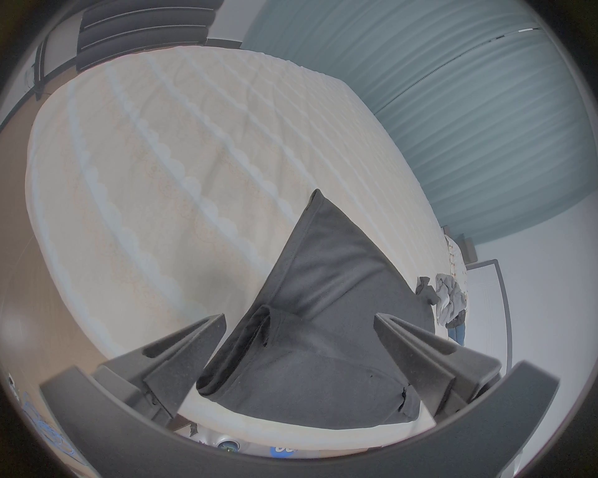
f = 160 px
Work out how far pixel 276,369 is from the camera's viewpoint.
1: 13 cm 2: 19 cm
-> 1
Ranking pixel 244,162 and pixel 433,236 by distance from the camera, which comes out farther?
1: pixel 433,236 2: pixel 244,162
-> 1
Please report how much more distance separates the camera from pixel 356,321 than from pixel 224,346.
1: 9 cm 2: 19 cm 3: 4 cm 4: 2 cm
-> 1
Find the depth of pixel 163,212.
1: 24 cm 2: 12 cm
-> 2
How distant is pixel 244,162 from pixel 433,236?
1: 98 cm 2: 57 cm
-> 1
